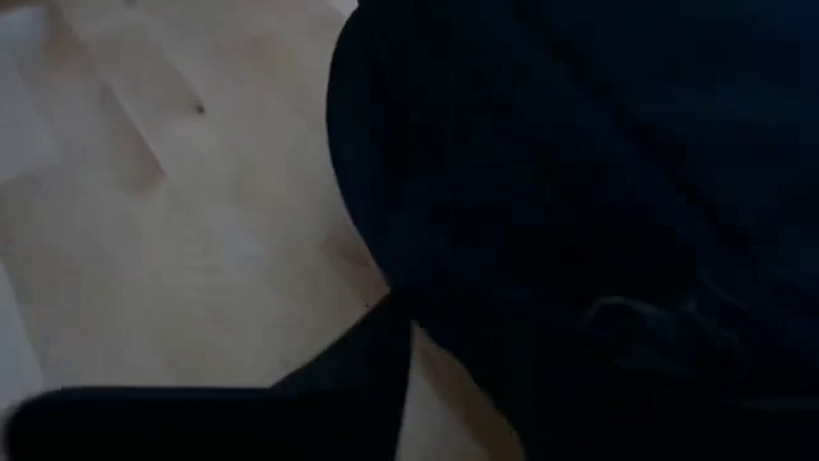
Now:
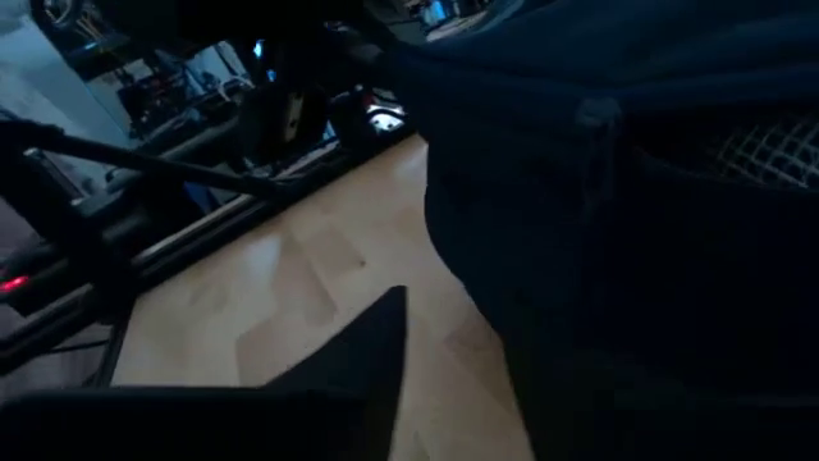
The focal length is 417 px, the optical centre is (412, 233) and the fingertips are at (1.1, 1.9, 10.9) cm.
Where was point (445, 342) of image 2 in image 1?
[321, 248]
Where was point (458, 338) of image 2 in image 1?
[340, 251]
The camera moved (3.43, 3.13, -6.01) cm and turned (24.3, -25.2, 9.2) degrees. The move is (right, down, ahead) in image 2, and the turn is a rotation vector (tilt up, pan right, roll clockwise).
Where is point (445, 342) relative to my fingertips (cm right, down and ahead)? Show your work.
In image 1: (321, 248)
Lens distortion: small
Corrected for the turn = (321, 248) rotated by (-24.3, 25.2, -9.2) degrees = (530, 443)
Disparity in y = 443 - 342 = 101 px
Pixels from centre = 443 - 233 = 210 px
Depth = (focal length * move down - pixels from centre * move ahead) / disparity = (417 * 3.13 - 210 * (-6.01)) / 101 = (1305.21 - (-1262.1)) / 101 = 2567.31 / 101 = 25.4 cm
Right of the camera = (x - centre x) * depth / focal length = (445 - 412) * 25.4 / 417 = 2.0 cm
Down from the camera = (y - centre y) * depth / focal length = (342 - 233) * 25.4 / 417 = 6.6 cm
From the fingertips = (right, down, depth) - fingertips = (2.0, 6.6, 25.4) - (1.1, 1.9, 10.9) = (0.9, 4.7, 14.5) cm
Would the fingertips close on that exact spot? no
